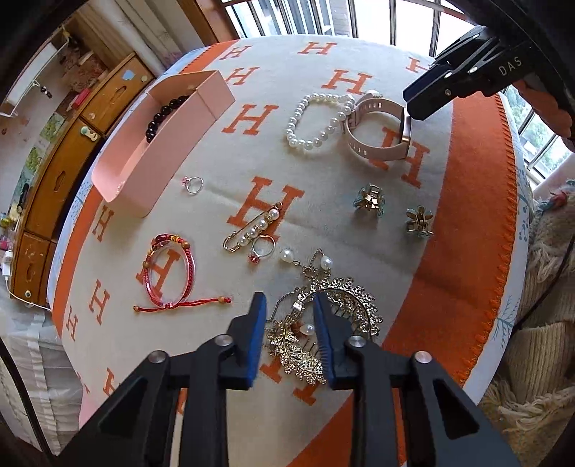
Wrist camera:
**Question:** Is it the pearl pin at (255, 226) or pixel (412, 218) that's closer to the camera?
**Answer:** pixel (412, 218)

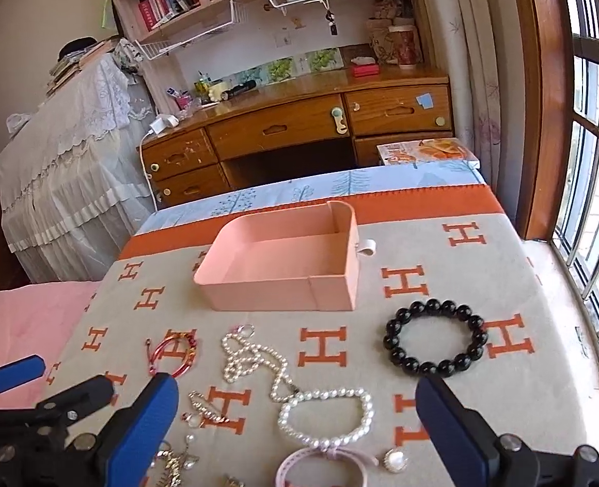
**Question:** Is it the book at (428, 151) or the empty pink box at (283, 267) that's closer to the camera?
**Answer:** empty pink box

